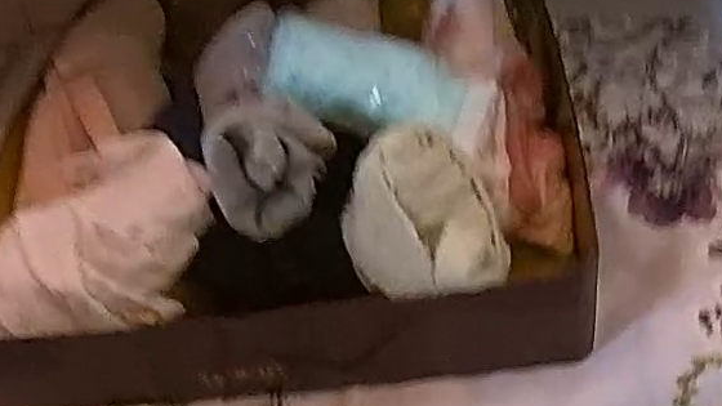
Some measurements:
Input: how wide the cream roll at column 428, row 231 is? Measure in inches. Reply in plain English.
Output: 2.1 inches wide.
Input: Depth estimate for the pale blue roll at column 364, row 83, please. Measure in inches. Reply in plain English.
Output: Maybe 12.8 inches.
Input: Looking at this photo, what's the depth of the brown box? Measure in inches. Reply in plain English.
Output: 12.4 inches.
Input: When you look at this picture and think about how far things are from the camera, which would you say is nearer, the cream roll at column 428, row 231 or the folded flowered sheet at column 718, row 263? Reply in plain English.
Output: That would be the cream roll.
